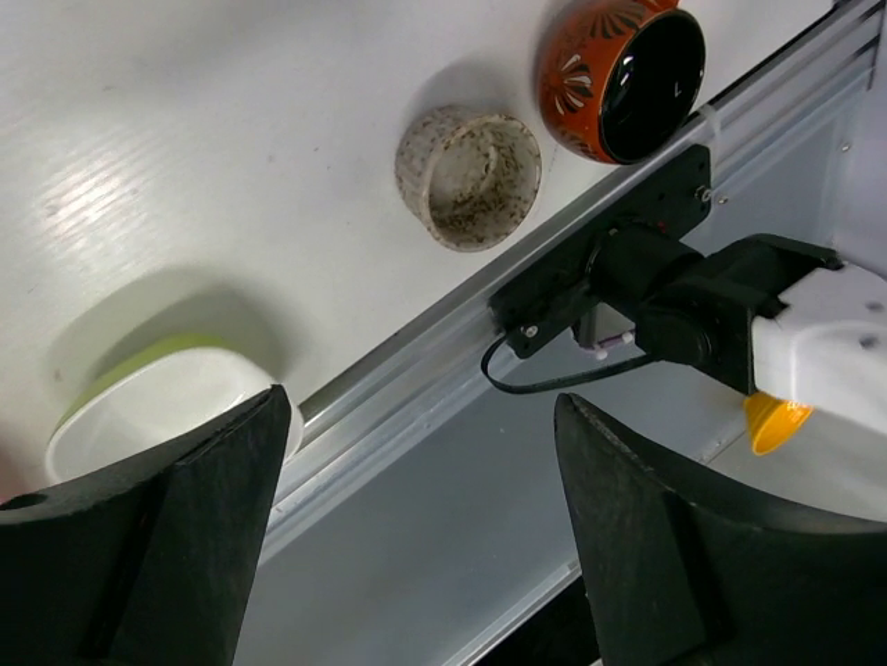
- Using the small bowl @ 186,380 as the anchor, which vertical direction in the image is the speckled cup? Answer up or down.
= up
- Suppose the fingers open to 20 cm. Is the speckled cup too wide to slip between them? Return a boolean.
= False
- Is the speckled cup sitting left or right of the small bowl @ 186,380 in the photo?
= right
